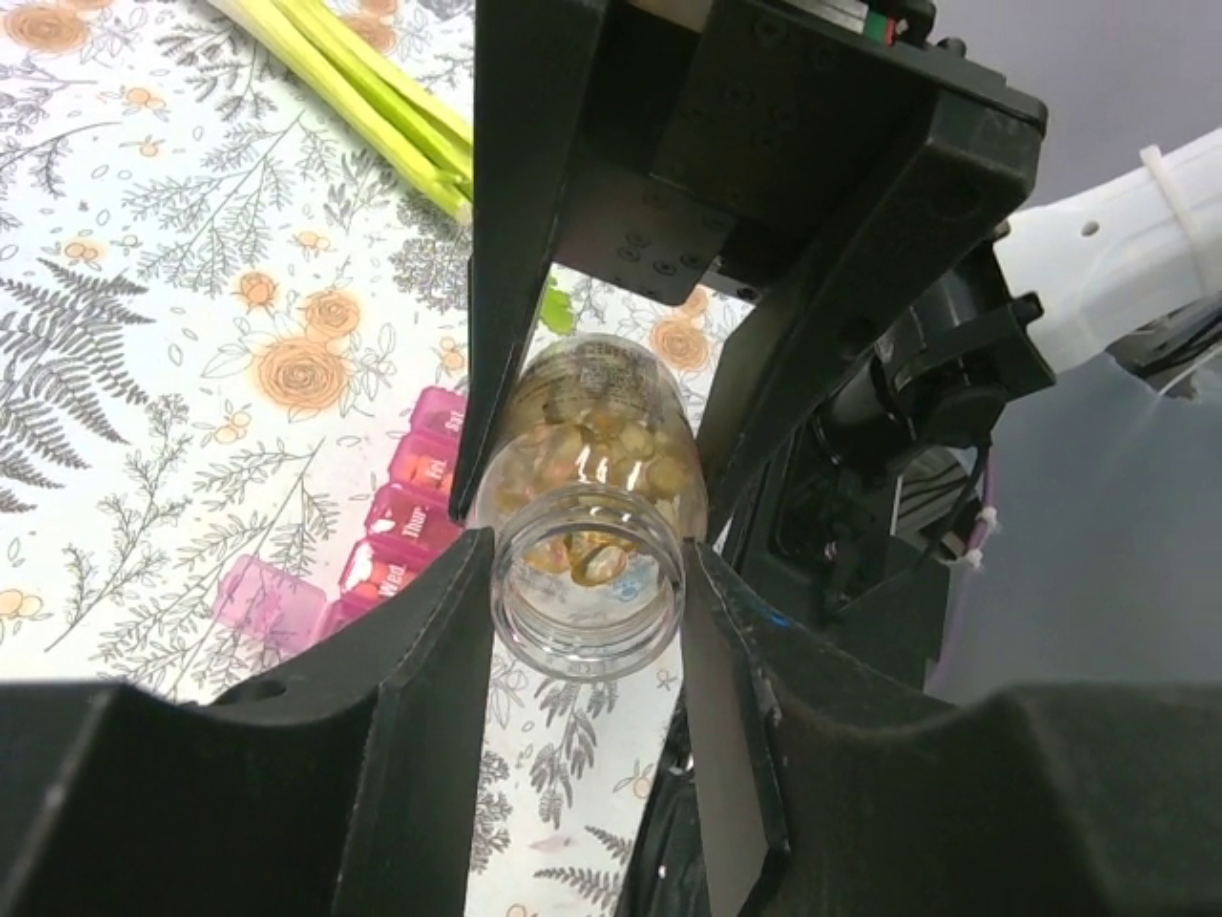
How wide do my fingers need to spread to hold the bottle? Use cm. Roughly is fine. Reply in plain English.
Probably around 5 centimeters.

